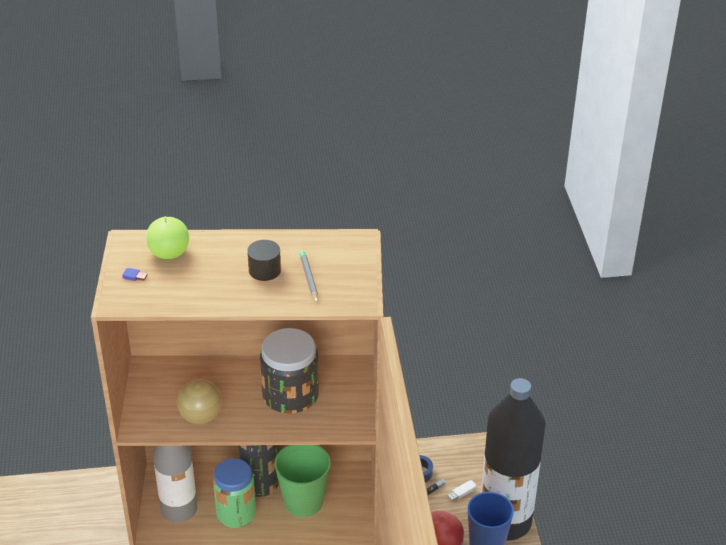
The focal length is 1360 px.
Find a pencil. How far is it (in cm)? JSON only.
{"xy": [308, 274], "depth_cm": 189.2}
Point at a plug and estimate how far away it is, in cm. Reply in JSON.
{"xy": [462, 490], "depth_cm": 225.7}
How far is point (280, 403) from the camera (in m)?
2.03
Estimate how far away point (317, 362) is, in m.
2.02
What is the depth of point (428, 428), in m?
3.22
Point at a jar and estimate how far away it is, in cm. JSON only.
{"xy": [289, 370], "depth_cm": 198.6}
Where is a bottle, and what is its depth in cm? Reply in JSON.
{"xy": [515, 454], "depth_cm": 205.6}
